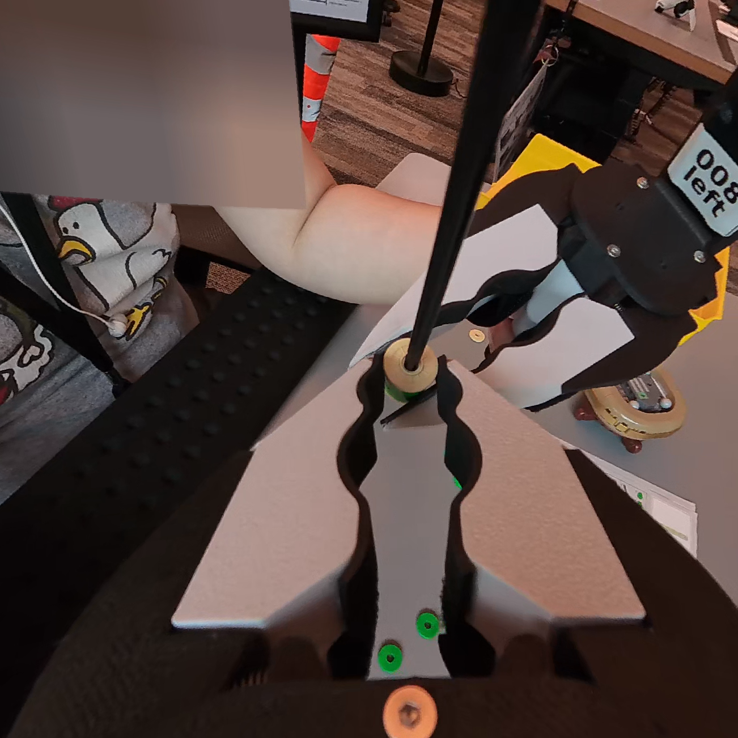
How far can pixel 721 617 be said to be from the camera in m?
0.06

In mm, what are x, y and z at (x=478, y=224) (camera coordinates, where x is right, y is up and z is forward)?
(44, 54, 176)

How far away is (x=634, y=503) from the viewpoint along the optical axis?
7.5 cm

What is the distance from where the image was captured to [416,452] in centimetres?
39.0

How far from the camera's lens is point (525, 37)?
0.05 m

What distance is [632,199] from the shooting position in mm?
188

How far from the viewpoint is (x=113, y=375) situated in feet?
1.25

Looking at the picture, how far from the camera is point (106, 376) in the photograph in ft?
1.25

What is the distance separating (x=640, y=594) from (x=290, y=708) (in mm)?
50

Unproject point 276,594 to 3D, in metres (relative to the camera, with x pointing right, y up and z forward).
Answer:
(-0.013, -0.034, 0.067)

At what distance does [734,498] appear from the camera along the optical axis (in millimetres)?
409

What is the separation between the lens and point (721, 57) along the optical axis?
1307mm

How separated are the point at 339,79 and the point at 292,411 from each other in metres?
2.66

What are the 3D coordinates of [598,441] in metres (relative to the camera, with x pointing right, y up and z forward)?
(0.232, -0.075, 0.427)
